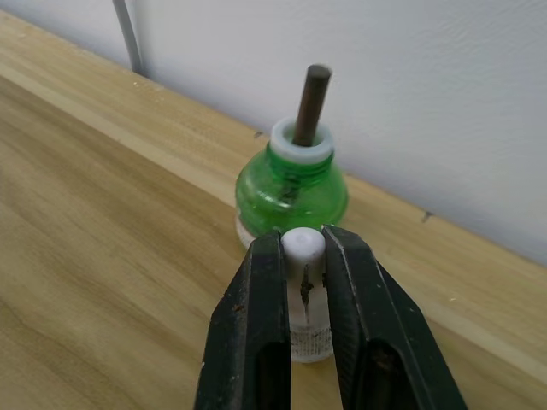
1. Looking at this photo, is the small white cap located at x=303, y=248 or the surface at x=68, y=146 farther from where the picture was taken?
The surface at x=68, y=146
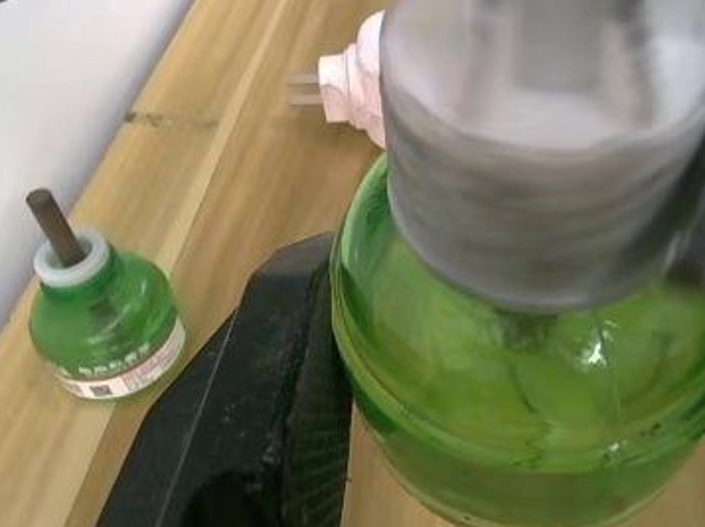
2. Looking at this photo, is the surface at x=135, y=64 or the capped bottle located at x=542, y=397 farther from where the picture was taken?
The surface at x=135, y=64
